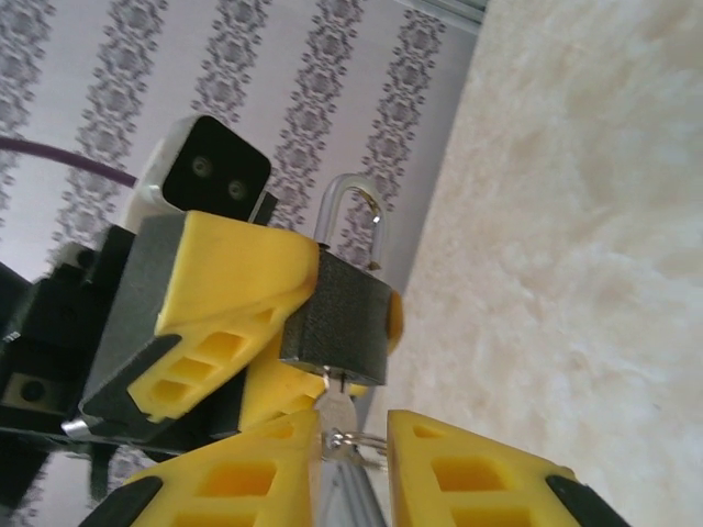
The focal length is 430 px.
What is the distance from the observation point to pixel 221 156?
0.180m

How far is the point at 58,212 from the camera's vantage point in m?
0.613

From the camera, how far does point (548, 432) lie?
0.290 metres

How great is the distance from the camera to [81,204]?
0.618 metres

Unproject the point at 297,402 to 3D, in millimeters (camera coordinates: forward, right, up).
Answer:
(136, -17, -42)

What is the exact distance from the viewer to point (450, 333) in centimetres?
46.6

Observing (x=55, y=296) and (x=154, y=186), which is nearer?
(x=55, y=296)

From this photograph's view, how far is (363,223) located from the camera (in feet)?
2.290

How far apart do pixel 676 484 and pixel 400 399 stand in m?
0.366

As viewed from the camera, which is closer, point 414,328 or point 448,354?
point 448,354

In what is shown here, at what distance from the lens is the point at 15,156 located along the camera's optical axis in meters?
0.595

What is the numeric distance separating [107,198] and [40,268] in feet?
0.454

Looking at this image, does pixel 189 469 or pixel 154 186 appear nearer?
pixel 189 469

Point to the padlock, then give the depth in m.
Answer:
[341,318], 0.106 m

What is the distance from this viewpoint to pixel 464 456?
0.232ft

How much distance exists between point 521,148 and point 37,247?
2.133 ft

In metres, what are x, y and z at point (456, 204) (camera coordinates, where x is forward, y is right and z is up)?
(0.544, 0.132, 0.080)

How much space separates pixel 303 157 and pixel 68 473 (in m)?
0.606
